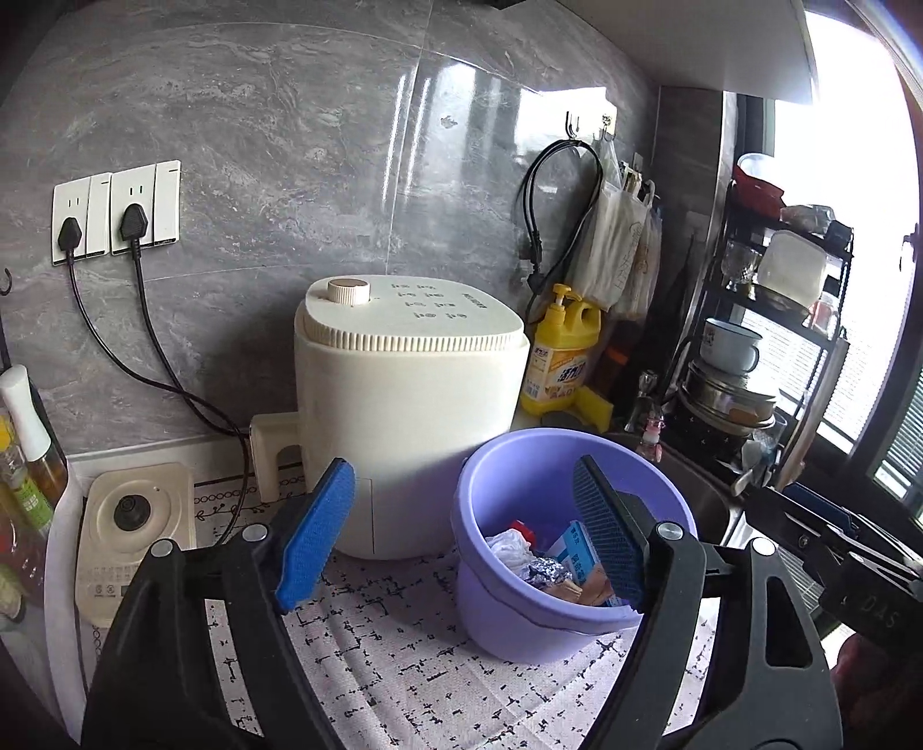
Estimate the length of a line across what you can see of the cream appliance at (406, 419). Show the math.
Actual size ~ 16.1 cm
Opposite edges: (296, 386), (483, 443)
Size in the image = sqrt((483 - 296)**2 + (443 - 386)**2) = 195 px
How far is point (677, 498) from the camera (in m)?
0.247
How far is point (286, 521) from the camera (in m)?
0.079
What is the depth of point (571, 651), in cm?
21.5
